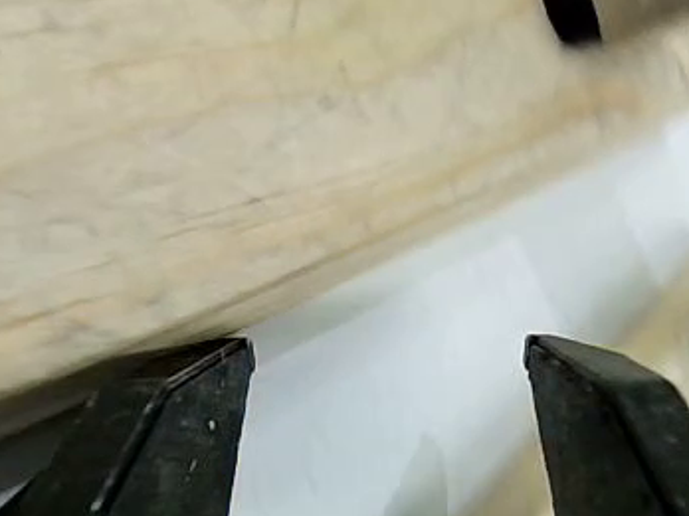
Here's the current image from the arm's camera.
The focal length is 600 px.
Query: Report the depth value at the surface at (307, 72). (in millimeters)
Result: 91
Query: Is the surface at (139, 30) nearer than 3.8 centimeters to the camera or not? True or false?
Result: False
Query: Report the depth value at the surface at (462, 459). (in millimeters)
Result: 122
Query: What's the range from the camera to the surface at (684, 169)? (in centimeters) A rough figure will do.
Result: 19
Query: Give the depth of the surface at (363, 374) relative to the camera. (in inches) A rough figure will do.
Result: 5
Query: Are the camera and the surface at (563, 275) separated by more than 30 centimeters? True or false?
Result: False
